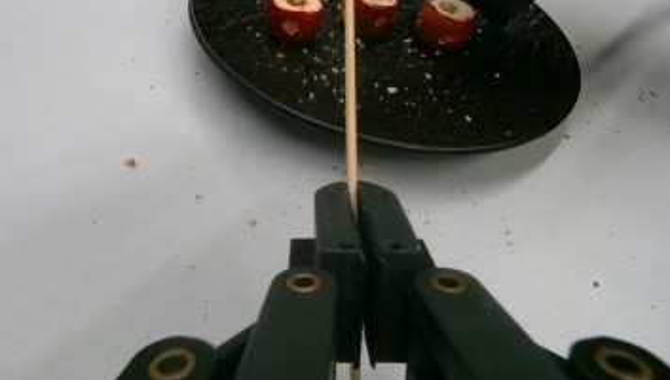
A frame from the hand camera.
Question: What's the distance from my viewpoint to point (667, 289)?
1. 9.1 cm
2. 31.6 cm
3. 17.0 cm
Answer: 3

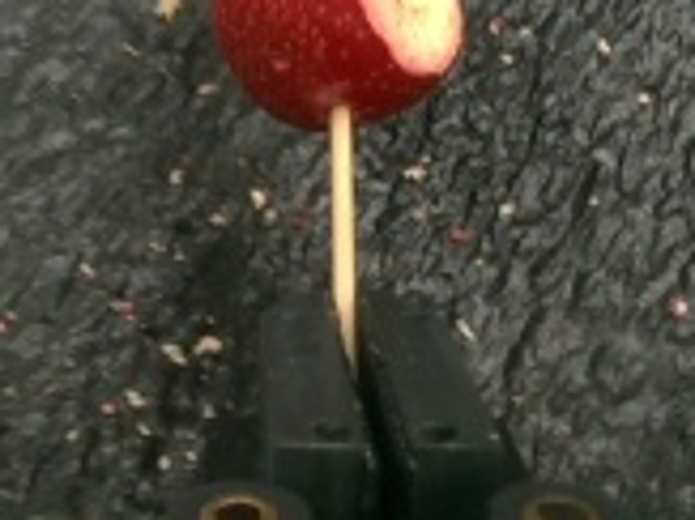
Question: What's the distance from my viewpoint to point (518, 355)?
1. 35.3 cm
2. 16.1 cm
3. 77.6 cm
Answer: 2

